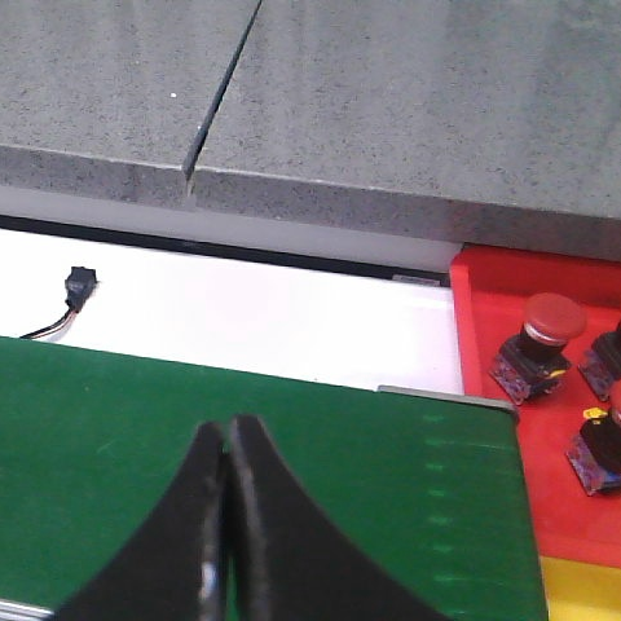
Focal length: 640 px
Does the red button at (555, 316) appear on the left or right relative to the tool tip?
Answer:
right
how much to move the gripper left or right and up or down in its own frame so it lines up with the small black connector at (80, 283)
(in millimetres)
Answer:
left by 120 mm; down by 100 mm
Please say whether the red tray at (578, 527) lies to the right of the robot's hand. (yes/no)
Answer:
yes
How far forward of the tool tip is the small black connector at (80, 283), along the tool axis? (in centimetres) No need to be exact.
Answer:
38 cm
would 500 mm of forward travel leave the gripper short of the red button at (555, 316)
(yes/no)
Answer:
no
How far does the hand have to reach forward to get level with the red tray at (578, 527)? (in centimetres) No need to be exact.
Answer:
22 cm
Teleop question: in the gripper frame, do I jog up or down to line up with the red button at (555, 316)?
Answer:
down
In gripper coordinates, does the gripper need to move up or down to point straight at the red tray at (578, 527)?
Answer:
down
